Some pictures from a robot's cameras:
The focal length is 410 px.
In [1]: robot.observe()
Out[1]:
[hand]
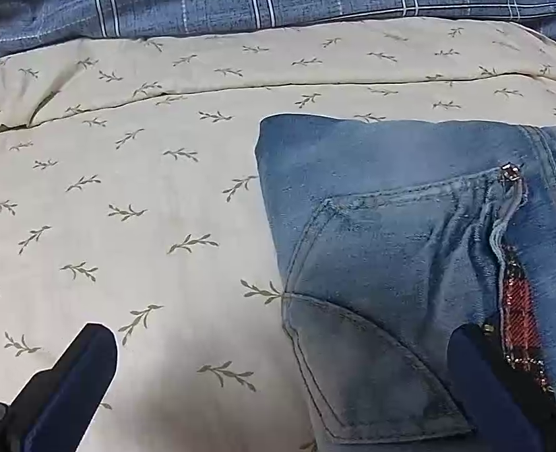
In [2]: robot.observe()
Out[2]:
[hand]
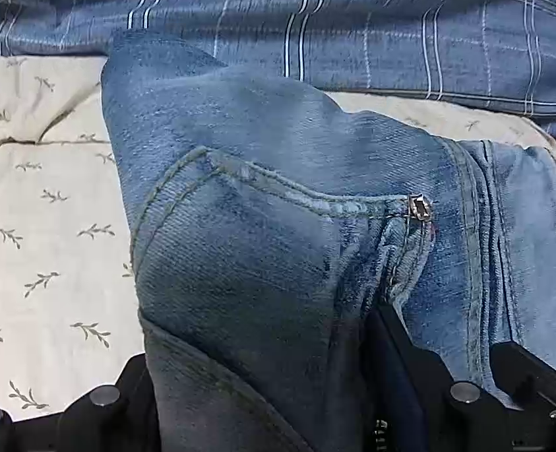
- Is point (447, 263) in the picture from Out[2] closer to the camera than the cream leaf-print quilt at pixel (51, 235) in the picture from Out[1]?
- Yes
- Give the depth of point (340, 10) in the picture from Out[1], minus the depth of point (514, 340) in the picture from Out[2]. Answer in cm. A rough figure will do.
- 23 cm
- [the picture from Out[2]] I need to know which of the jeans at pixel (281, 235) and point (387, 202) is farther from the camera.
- Point (387, 202)
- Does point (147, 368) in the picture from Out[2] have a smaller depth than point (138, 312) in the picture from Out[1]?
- Yes
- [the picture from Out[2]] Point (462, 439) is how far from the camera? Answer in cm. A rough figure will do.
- Approximately 7 cm
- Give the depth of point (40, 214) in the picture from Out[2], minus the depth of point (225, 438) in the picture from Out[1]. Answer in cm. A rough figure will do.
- 10 cm
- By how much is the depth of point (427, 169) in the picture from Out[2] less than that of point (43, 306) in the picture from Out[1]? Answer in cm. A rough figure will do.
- 4 cm
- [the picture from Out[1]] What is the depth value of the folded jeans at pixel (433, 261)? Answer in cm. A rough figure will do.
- Approximately 15 cm
